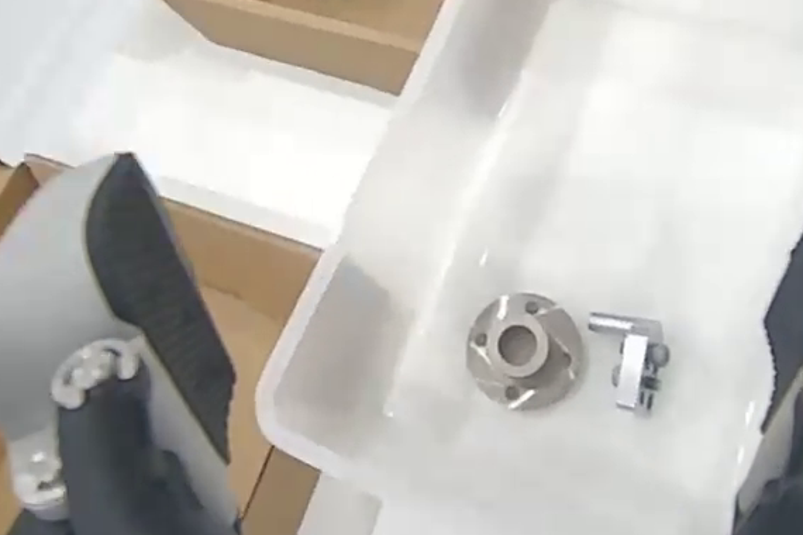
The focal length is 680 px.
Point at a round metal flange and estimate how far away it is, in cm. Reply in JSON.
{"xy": [524, 348], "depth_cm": 31.5}
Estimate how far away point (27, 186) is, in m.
0.379
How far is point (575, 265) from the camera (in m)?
0.338
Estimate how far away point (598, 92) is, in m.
0.371
